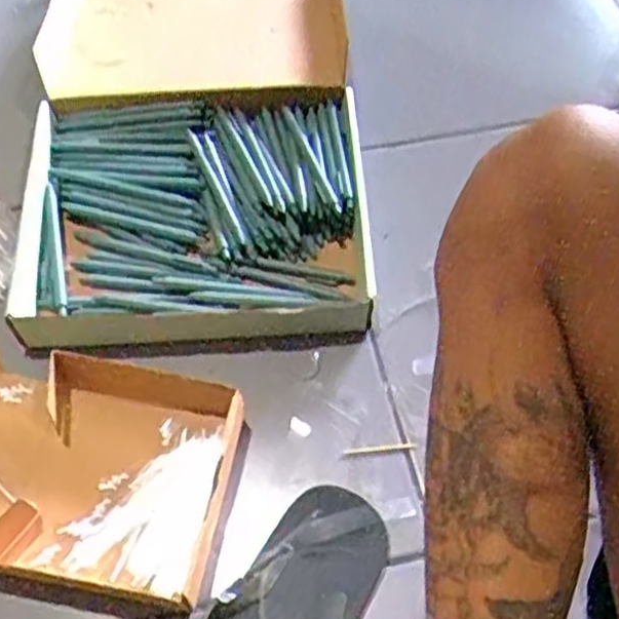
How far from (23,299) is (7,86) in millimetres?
246

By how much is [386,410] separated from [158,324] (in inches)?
8.04

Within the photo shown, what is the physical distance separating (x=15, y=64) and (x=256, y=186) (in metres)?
0.294

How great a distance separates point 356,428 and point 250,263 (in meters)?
0.173

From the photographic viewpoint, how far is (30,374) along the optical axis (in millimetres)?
639

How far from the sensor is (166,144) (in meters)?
0.729

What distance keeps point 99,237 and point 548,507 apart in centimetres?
46.6

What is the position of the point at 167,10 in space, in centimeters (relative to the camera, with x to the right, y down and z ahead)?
(-16.0, -33.8, 86.7)

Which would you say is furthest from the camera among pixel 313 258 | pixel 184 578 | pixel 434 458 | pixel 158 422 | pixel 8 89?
pixel 8 89

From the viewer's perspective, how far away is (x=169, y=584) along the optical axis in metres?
0.556

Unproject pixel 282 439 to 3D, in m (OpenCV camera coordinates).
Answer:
(-0.021, 0.104, 0.617)

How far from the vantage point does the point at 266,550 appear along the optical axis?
1.853ft

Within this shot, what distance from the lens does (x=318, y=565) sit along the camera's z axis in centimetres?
56.6

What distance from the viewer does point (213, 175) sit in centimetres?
71.3

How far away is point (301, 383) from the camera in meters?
0.636

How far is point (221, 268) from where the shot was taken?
0.680 m

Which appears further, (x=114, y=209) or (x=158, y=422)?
(x=114, y=209)

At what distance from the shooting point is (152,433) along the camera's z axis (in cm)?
61.6

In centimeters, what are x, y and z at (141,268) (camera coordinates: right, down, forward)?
(-14.8, -3.6, 67.9)

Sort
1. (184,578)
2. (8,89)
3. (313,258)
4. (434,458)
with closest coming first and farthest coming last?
(434,458)
(184,578)
(313,258)
(8,89)

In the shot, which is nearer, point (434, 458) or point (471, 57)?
point (434, 458)

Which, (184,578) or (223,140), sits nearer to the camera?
(184,578)

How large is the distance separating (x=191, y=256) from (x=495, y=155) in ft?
1.072
